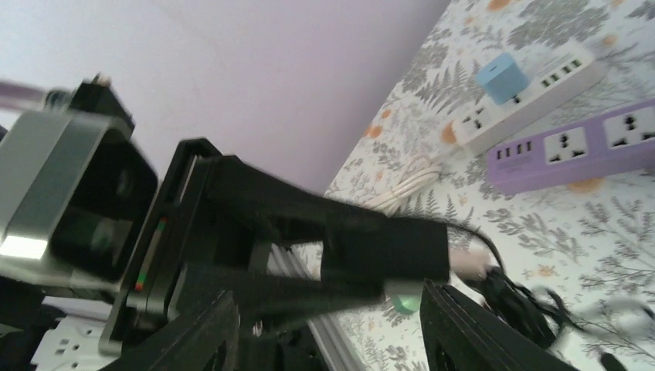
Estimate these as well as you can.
If the image gets a direction arrow showing which way the gripper must move to reach the white adapter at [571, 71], does it point left or right? Format: JSON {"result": "right"}
Shifting the gripper to the camera's right: is that moving closer to the white adapter? Format: JSON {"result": "yes"}
Suppose the photo is turned upside down. Does the purple power strip end up nearer the top than the white adapter? Format: JSON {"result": "yes"}
To hold on to the plug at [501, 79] for as long as possible while panning, which way should the camera go, right or left? Format: JSON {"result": "right"}
If this image were split down the middle into two tiles, which tile would lack the purple power strip, right or left? Format: JSON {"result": "left"}
